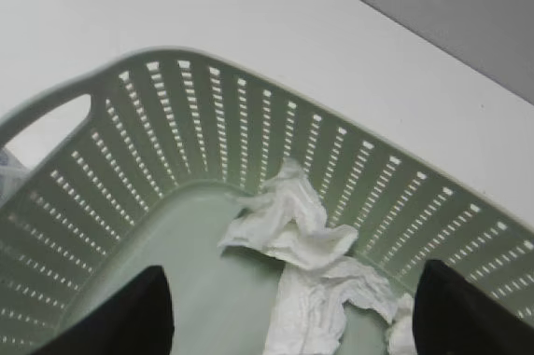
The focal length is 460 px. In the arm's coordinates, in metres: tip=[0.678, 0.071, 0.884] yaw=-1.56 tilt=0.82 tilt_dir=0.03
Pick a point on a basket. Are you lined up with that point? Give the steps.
Basket: pixel (183, 129)
Where the gripper would land, going straight down: (297, 343)
Offset right in the picture ≈ -0.051 m
Offset up in the picture ≈ 0.091 m
Picture right, in the arm's axes = (cos(yaw), sin(yaw)) = (cos(-1.56), sin(-1.56)) = (0.011, -1.000)
Picture up, in the arm's axes = (-sin(yaw), cos(yaw)) = (1.000, 0.011)
Move = offset right × picture right + offset up × picture up = -0.051 × (0.011, -1.000) + 0.091 × (1.000, 0.011) = (0.090, 0.052) m
Target = tip + move = (0.678, 0.071) + (0.090, 0.052) = (0.768, 0.123) m
Distance to move = √(0.090² + 0.052²) = 0.104 m
Lined up (within 0.02 m)? 0.104 ≥ 0.02, so no
